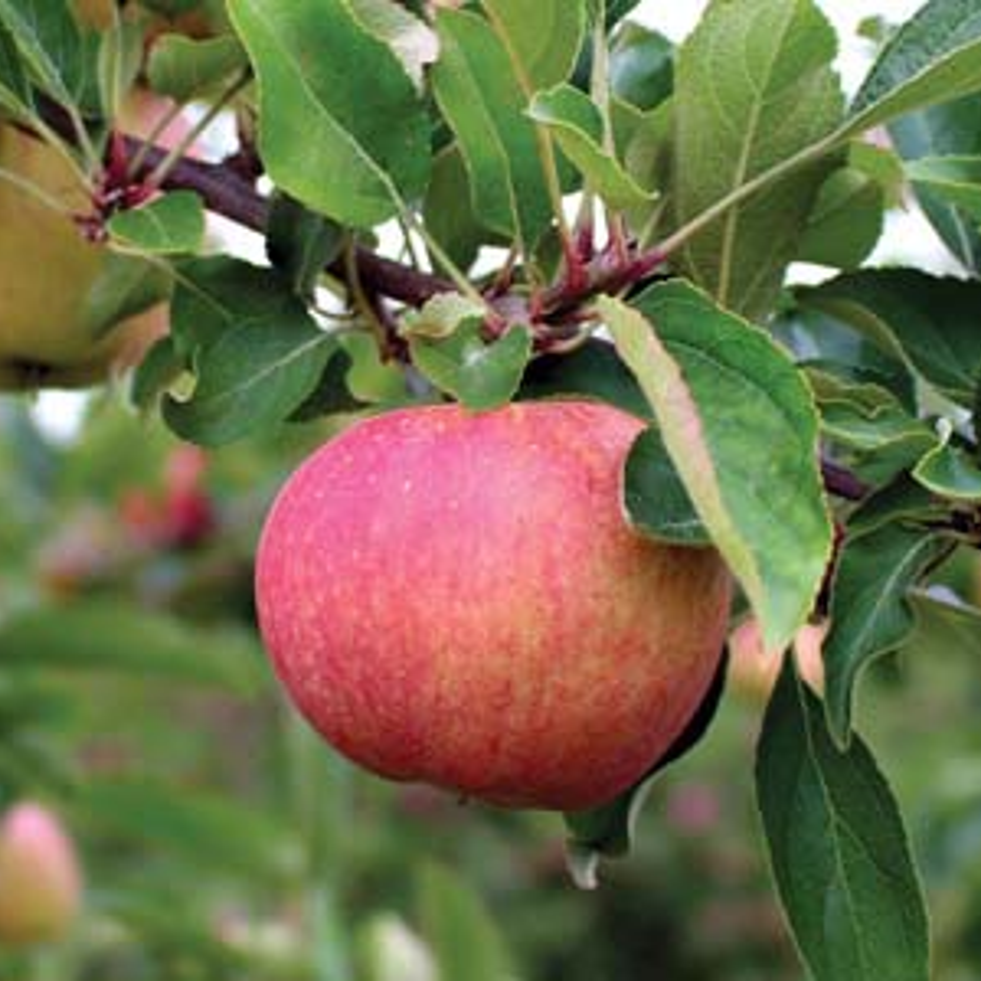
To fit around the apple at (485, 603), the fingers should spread 79 mm.
